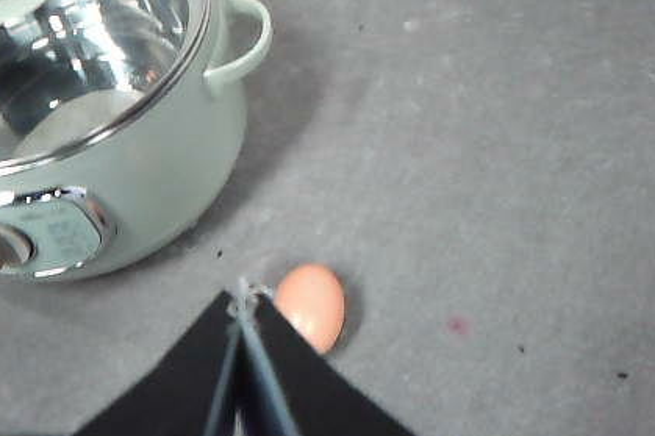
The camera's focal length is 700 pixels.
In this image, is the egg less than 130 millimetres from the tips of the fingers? No
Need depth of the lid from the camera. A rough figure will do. Approx. 506 millimetres
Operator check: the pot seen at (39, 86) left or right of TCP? Left
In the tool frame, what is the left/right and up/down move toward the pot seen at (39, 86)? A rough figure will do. 157 millimetres left, then 61 millimetres down
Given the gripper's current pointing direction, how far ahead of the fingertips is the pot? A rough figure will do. Approx. 414 millimetres
